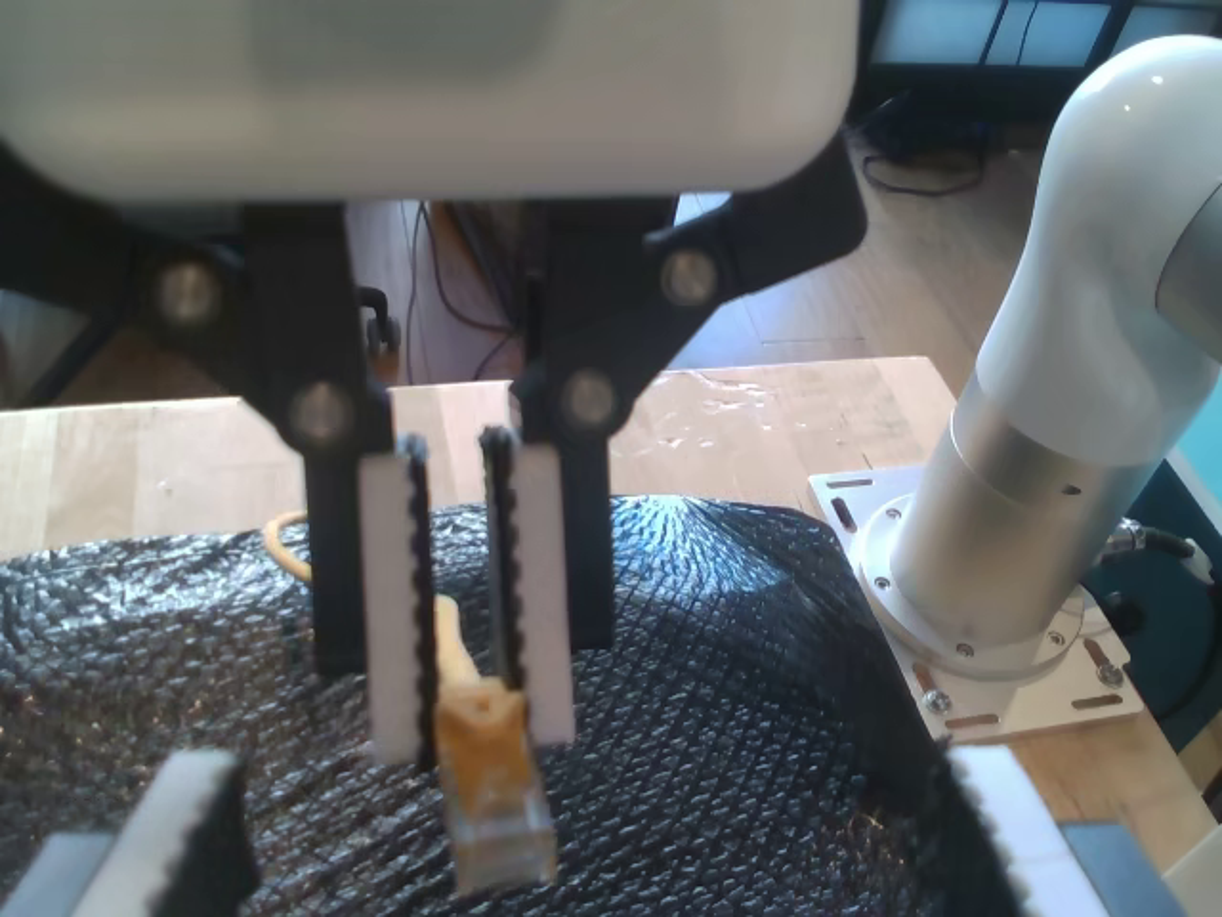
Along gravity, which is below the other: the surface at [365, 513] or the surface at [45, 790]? The surface at [45, 790]
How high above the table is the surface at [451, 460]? Approximately 0.0 cm
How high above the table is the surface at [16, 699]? Approximately 8.4 cm
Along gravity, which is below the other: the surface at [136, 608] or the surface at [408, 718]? The surface at [136, 608]
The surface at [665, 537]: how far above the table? Approximately 7.8 cm
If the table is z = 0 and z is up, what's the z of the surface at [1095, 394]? Approximately 19.1 cm
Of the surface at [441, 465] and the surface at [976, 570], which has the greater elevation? The surface at [976, 570]
